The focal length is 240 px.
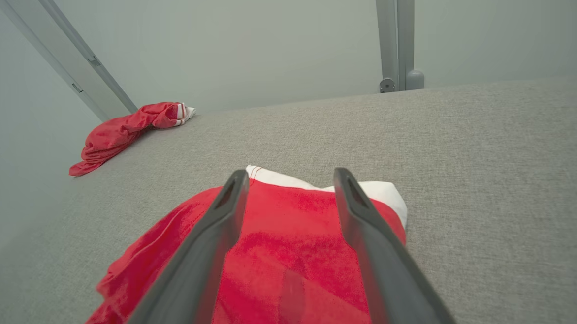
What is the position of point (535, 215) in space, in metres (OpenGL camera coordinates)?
(0.166, -0.036, -0.161)

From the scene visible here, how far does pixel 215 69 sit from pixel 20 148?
641 mm

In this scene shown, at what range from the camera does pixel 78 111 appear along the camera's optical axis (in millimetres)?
826

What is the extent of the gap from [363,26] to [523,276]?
0.544m

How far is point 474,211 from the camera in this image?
176mm

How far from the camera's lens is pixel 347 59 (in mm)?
600

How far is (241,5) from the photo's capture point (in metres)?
0.581

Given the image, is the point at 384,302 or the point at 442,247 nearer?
the point at 384,302

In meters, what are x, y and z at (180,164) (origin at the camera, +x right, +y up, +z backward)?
(-0.155, -0.004, -0.348)

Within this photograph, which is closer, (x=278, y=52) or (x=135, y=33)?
(x=278, y=52)

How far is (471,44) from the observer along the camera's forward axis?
1.645ft

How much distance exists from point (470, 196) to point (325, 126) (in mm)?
173

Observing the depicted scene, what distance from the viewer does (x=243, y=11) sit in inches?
23.24

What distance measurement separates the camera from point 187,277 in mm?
64

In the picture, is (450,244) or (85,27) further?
(85,27)

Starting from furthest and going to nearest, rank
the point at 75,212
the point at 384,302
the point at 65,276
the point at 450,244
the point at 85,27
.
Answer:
the point at 85,27
the point at 75,212
the point at 65,276
the point at 450,244
the point at 384,302

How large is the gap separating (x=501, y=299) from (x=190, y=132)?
435 millimetres

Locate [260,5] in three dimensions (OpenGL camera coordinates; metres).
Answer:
(-0.067, 0.377, -0.569)

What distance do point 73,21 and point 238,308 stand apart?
110.5 centimetres

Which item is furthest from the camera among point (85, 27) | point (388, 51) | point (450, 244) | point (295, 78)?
point (85, 27)

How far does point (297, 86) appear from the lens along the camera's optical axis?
697 millimetres

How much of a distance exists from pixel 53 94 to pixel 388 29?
1.029m

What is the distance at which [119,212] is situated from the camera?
31.4 cm
